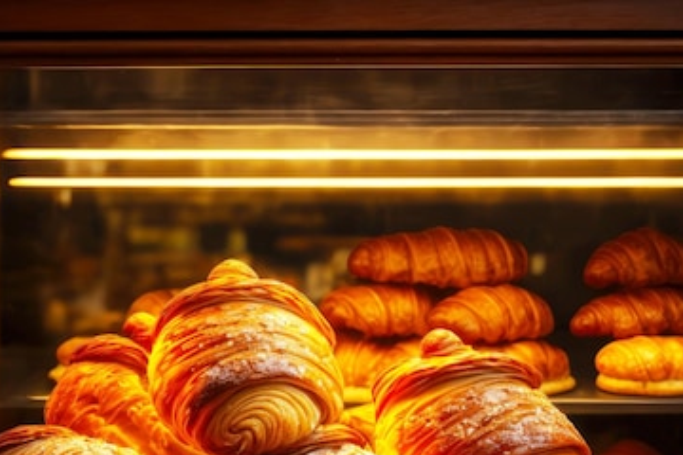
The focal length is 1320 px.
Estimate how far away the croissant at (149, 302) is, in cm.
213.9
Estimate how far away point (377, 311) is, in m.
2.162
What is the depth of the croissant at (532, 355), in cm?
212.5
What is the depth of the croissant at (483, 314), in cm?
213.7
